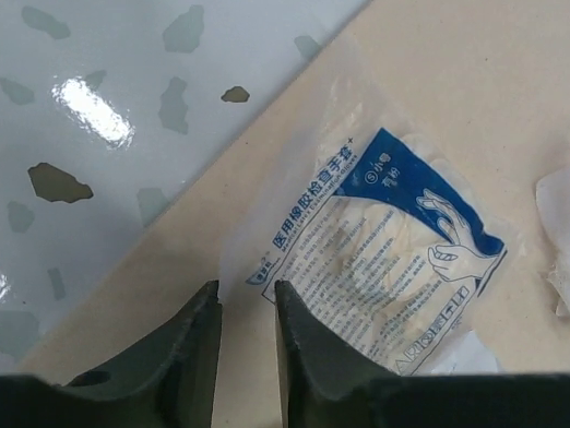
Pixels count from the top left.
Compared with the spot at pixel (1, 259), is the spot at pixel (364, 134) farther from the camera? Yes.
Taking depth into account, what's the distance between the spot at pixel (214, 129) and the spot at pixel (182, 50) in cm? 2.8 centimeters.
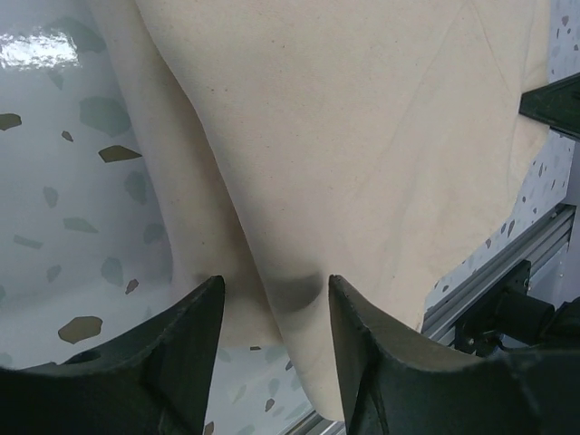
Compared with the spot at pixel (528, 304), is the spot at pixel (186, 22) farther from the camera? No.
Taking depth into account, what's the distance between the spot at pixel (396, 184) and the spot at pixel (363, 67) in cm? 6.6 centimeters.
